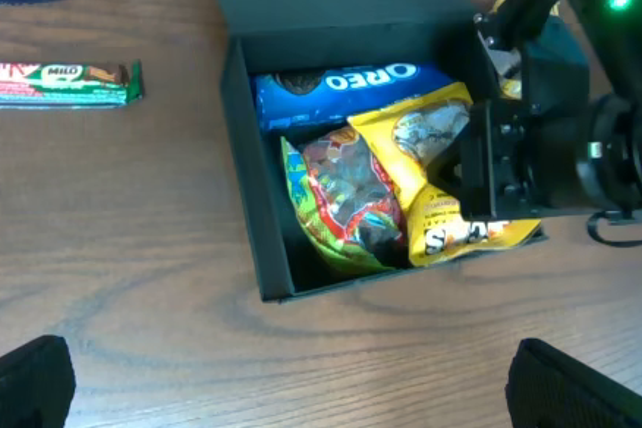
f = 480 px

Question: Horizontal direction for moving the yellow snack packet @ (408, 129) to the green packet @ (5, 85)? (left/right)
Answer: left

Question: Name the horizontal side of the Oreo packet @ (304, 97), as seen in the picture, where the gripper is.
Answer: left

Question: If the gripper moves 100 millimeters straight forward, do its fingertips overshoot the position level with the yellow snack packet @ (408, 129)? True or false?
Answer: false

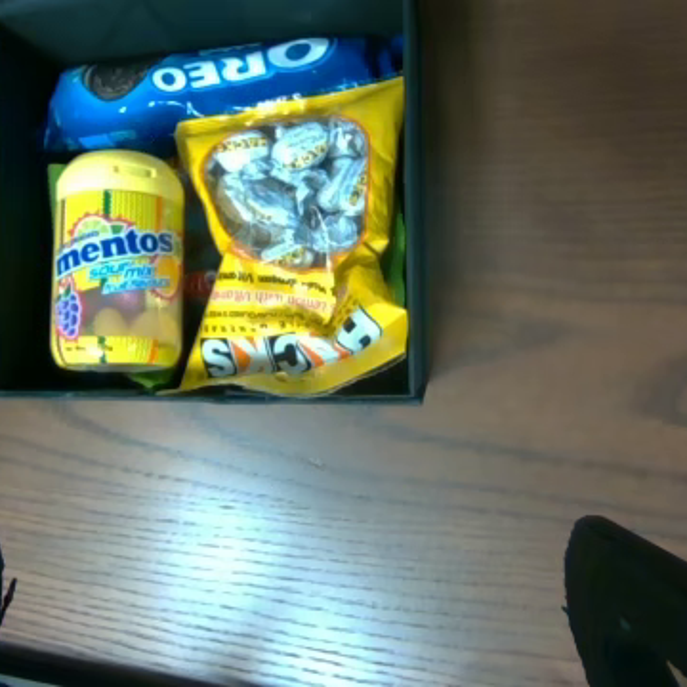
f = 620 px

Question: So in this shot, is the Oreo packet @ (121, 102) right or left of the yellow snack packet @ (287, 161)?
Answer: left

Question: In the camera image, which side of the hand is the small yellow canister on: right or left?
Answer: left

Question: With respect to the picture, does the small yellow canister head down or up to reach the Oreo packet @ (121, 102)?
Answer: up

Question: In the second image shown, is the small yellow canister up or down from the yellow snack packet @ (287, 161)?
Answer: down

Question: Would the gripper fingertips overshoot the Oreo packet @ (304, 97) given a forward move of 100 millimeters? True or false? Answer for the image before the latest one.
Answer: false

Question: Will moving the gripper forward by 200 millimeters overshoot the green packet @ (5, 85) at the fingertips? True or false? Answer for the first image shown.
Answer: false

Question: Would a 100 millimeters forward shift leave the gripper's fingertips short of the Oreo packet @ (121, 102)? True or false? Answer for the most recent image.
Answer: true

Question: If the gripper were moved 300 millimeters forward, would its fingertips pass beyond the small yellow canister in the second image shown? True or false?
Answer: true

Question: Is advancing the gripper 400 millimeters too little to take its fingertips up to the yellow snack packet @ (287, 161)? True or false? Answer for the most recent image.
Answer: false

